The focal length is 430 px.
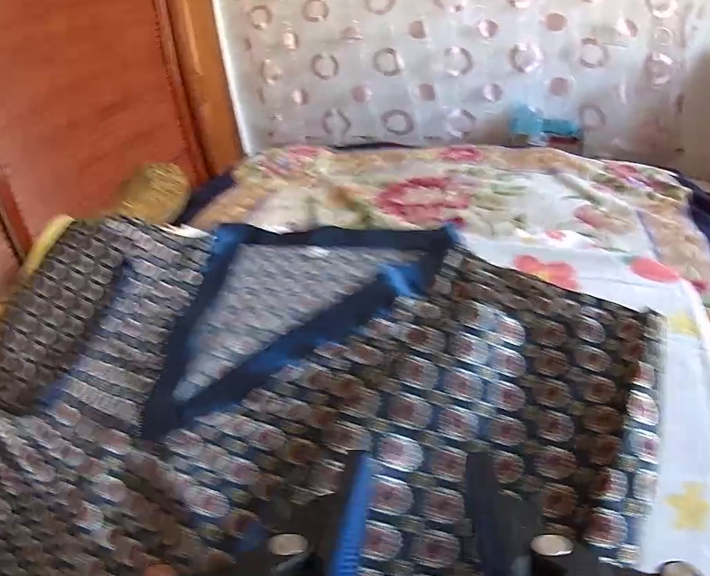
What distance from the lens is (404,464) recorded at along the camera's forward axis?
17.5 cm

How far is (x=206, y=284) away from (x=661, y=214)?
1009 millimetres

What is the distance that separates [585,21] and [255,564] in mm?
2027

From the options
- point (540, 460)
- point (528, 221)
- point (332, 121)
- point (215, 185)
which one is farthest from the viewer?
point (332, 121)

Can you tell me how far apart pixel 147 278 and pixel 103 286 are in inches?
1.84

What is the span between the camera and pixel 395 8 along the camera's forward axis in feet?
5.430

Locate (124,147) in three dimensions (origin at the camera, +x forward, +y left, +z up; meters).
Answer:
(1.052, 0.655, 0.415)

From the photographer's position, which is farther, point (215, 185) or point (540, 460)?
point (215, 185)

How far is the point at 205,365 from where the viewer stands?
10.79 inches

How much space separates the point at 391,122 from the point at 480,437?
79.31 inches

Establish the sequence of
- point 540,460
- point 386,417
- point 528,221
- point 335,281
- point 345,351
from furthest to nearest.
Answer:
point 528,221
point 335,281
point 345,351
point 386,417
point 540,460

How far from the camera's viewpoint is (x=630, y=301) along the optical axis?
24.4cm

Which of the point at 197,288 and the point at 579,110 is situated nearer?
the point at 197,288

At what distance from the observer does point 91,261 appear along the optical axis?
14.91 inches

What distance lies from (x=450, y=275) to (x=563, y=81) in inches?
70.42

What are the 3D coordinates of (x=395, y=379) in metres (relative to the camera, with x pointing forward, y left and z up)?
(0.220, -0.021, -0.047)

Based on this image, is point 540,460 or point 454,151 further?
point 454,151

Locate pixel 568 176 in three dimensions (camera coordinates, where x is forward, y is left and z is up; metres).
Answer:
(1.057, -0.565, 0.325)

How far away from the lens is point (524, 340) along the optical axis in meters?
0.218

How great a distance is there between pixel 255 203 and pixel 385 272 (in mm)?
924

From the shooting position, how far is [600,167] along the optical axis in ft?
3.620

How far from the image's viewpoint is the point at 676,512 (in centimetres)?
12.9

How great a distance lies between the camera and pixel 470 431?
0.182m
